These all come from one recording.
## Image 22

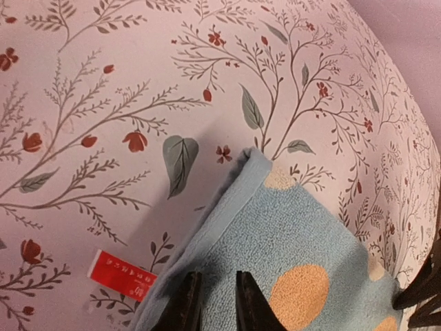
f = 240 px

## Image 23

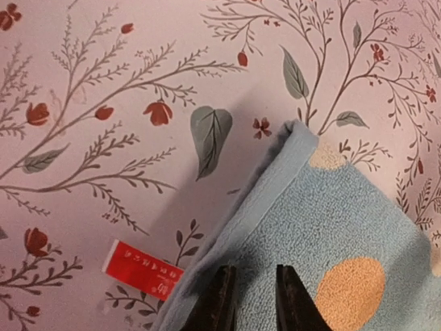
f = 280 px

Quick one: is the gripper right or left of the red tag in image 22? Right.
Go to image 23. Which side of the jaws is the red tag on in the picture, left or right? Left.
